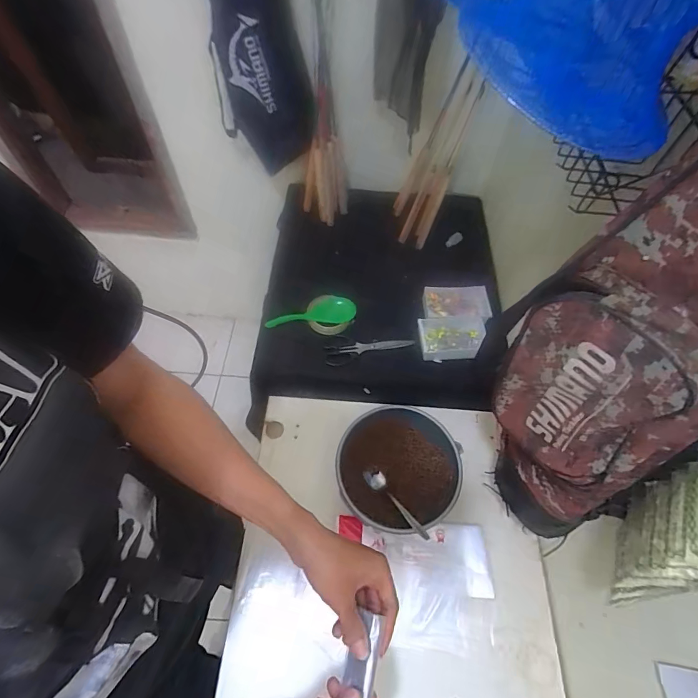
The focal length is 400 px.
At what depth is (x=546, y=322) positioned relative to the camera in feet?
1.250

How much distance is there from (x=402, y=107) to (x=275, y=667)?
3.479 ft

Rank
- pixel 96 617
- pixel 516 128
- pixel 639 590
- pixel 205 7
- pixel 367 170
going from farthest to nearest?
1. pixel 367 170
2. pixel 516 128
3. pixel 205 7
4. pixel 639 590
5. pixel 96 617

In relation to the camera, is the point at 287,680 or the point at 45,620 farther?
the point at 287,680

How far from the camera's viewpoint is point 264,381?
84.5 centimetres

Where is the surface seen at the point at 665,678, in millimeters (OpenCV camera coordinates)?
(335, 349, 421)

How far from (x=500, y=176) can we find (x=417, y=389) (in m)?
0.616

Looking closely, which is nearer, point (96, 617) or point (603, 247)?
point (96, 617)

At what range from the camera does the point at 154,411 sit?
390mm

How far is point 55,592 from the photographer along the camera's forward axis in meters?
0.247

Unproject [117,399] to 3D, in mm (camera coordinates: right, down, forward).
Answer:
(-208, 45, 358)

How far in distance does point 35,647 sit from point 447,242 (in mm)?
999

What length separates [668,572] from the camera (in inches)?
13.52

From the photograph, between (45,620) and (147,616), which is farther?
(147,616)

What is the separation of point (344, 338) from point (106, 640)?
621 mm

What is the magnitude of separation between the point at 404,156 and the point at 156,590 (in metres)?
1.033

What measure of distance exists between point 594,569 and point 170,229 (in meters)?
1.387

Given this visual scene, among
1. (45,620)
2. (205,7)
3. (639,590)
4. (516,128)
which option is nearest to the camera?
(45,620)

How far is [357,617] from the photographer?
0.404 meters

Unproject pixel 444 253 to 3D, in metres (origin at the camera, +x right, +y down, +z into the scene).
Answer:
(0.247, -0.246, 1.026)

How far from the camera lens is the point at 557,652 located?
1.949 feet

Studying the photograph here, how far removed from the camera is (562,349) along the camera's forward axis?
1.229ft

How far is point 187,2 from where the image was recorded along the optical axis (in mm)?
756
